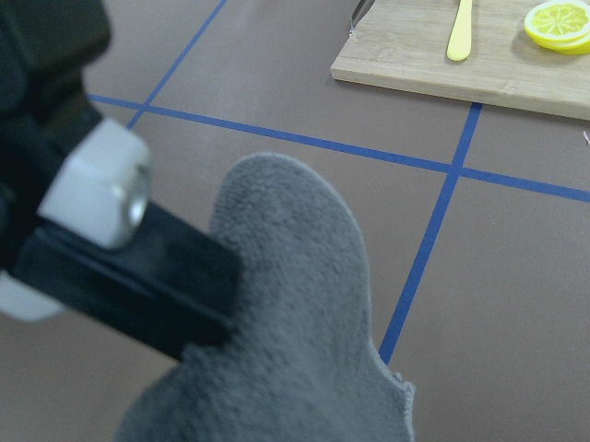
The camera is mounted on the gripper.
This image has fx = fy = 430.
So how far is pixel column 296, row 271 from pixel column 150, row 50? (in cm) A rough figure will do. Close to 59 cm.
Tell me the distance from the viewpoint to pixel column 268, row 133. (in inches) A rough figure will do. Around 18 in.
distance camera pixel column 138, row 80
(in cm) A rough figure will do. About 59 cm.
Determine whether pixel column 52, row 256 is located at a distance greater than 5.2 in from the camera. No.
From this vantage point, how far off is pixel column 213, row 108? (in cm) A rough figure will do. Looks like 52 cm.
